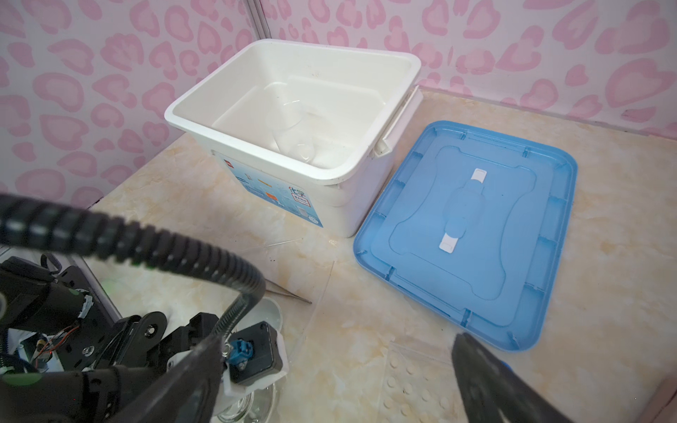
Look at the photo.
Aligning the claw with the rack @ (x=413, y=377) in the gripper's frame takes 4 in right and 8 in down.
In the pointing direction, the distance still to close between the jaws and the rack @ (x=413, y=377) is 4 in.
